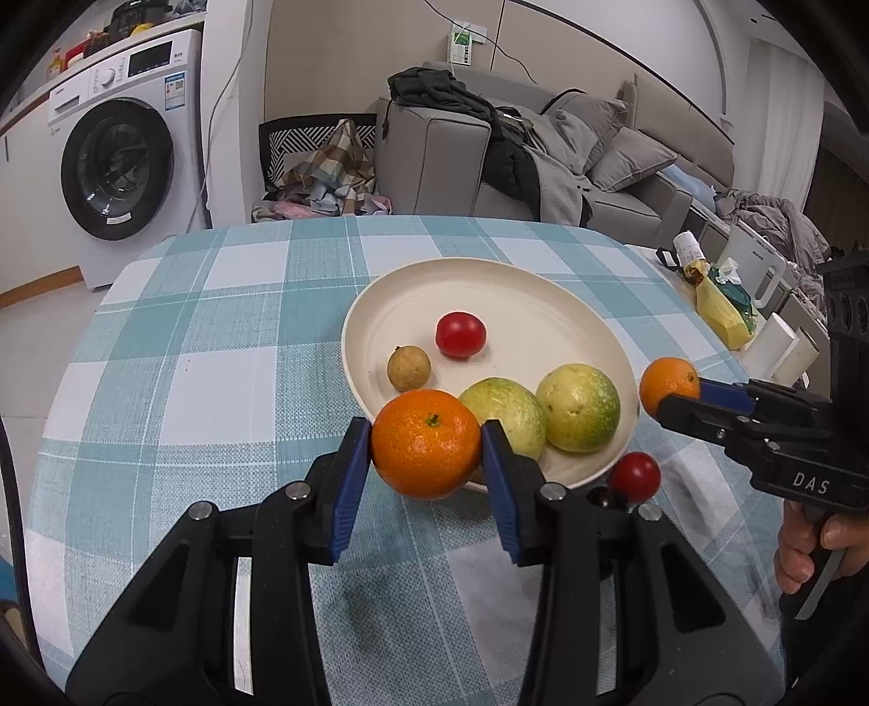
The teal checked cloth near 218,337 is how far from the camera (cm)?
24
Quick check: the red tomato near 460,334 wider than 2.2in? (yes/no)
no
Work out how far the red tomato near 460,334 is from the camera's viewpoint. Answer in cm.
23
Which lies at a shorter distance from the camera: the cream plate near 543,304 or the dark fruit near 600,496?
dark fruit
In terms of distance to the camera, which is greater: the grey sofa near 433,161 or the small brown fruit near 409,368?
grey sofa
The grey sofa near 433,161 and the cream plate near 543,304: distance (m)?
0.79
